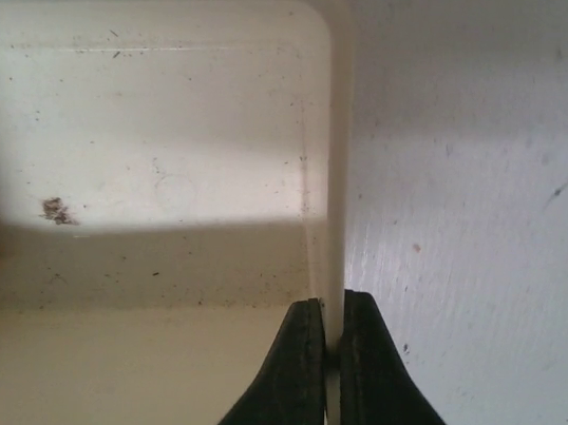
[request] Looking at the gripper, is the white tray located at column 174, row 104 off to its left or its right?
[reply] left
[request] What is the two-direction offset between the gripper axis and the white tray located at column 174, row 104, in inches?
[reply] left 1.9 inches, then up 1.4 inches
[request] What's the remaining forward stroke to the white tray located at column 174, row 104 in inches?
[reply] 2.0 inches
